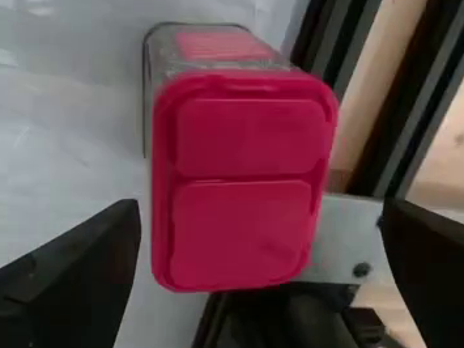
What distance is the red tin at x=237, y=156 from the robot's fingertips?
17 millimeters

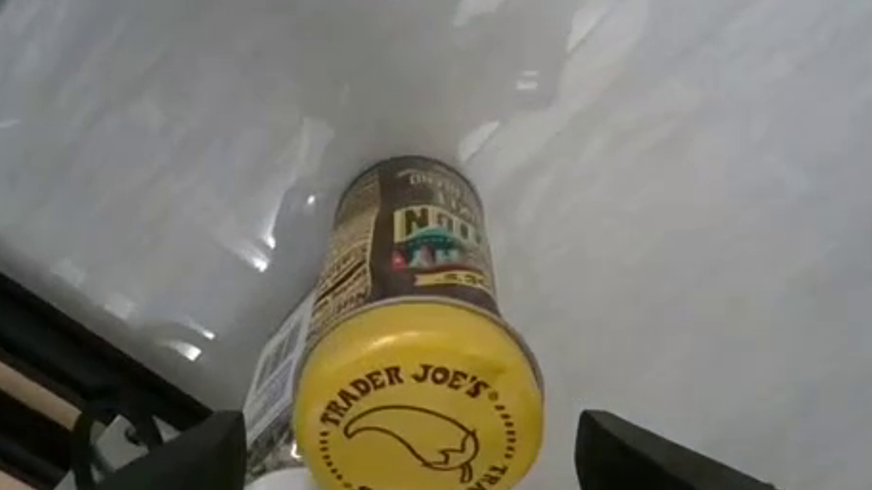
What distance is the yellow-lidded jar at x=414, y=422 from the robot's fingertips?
11 millimeters

